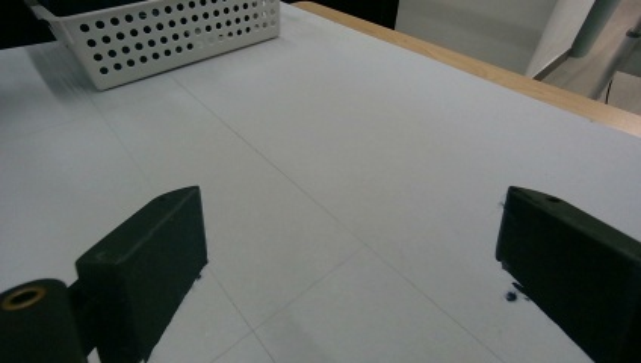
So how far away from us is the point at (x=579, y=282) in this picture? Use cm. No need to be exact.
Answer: 7 cm
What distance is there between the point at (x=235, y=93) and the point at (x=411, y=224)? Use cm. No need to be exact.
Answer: 25 cm
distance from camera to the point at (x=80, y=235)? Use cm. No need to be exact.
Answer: 24 cm
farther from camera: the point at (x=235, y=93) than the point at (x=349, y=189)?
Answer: yes
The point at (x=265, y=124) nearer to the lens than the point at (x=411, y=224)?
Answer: no
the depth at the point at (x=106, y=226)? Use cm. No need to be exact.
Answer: 24 cm
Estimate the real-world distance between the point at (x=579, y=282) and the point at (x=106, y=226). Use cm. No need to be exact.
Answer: 28 cm
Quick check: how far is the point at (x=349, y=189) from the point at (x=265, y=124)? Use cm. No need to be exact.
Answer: 12 cm
